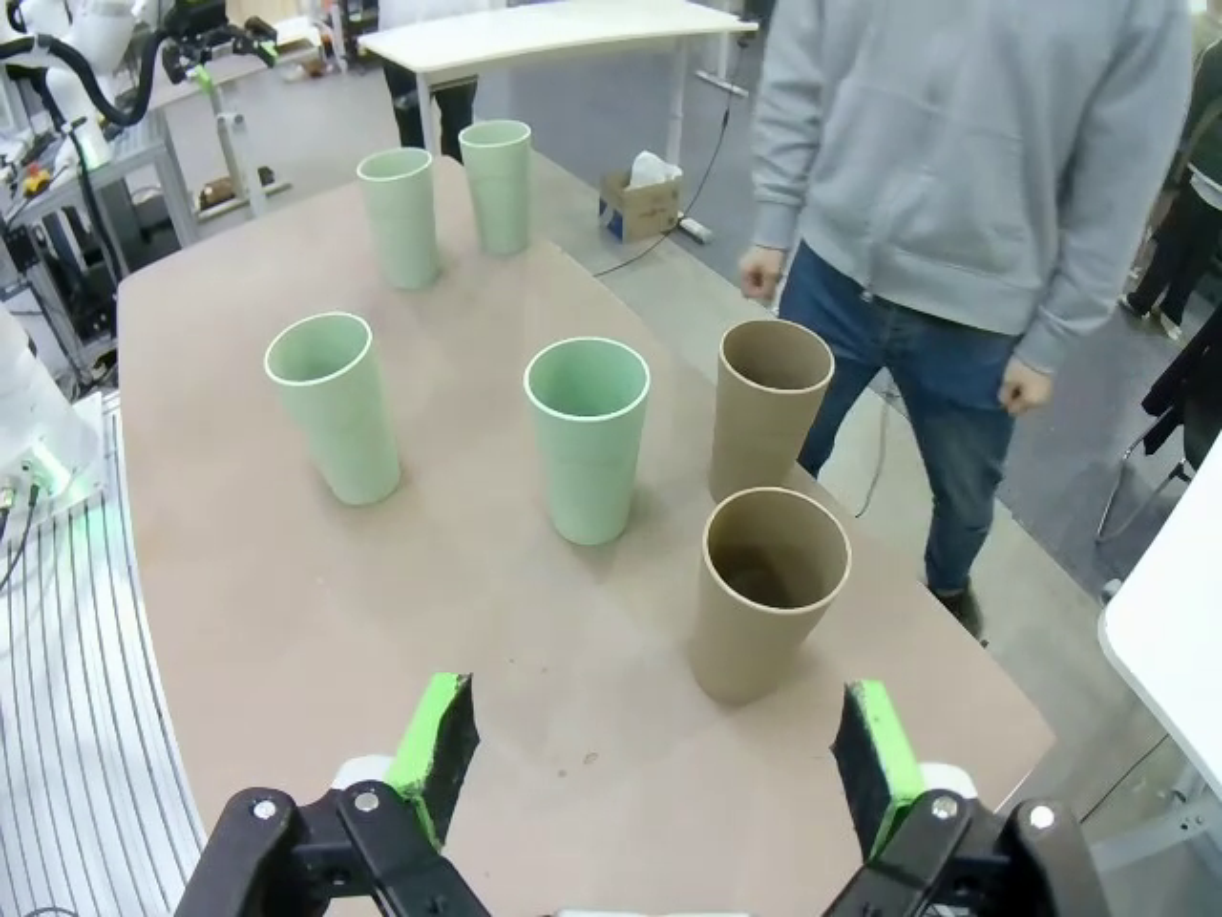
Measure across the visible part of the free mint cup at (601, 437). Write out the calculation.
Actual span ~ 7.6 cm
Opposite edges: (539, 450), (642, 430)
Span in the image = sqrt((642 - 539)**2 + (450 - 430)**2) = 105 px
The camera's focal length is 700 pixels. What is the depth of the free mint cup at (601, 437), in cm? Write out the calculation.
Depth = focal length * actual span / span in the image = 700 * 7.6 / 105 = 50.7 cm
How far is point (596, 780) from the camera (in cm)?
44.1
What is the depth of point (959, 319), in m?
0.725
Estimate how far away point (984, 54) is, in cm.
49.4
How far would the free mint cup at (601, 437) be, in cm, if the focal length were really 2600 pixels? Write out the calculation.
Depth = focal length * actual span / span in the image = 2600 * 7.6 / 105 = 188.2 cm
